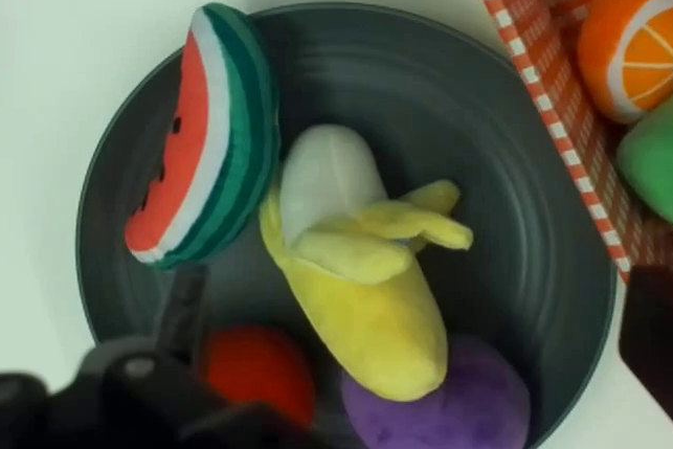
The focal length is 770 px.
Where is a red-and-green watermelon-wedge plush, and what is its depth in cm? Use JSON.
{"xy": [220, 137], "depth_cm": 31.3}
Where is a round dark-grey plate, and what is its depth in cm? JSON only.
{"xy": [513, 231], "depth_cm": 36.2}
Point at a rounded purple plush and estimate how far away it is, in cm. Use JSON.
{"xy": [481, 409], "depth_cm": 33.2}
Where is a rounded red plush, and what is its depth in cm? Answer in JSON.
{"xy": [256, 373], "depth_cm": 35.6}
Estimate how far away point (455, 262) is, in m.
0.376
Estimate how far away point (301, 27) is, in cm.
34.1
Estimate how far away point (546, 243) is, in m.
0.356
